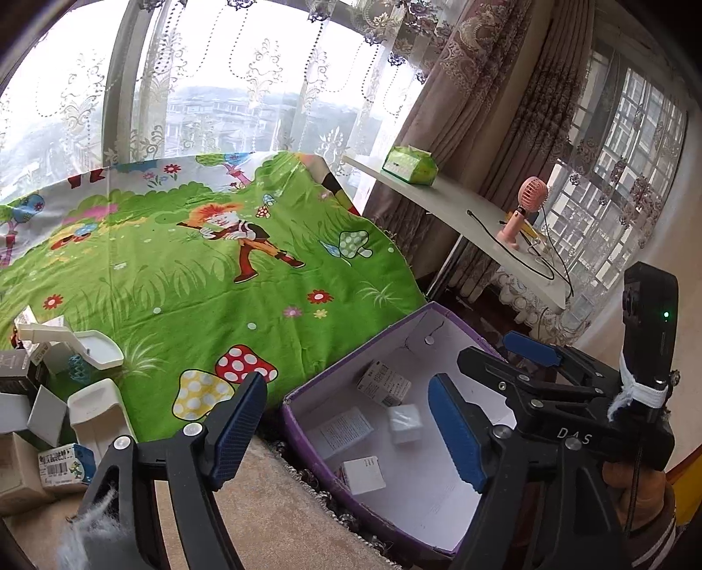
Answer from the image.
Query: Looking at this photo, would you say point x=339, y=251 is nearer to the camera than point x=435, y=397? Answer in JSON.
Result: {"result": false}
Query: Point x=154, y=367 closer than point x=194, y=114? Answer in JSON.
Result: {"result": true}
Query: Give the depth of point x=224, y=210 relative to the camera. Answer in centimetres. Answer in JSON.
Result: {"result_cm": 48.1}
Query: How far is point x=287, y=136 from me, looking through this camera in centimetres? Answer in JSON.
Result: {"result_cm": 62.0}
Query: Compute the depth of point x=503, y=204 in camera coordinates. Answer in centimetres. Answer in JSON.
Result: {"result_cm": 121.4}
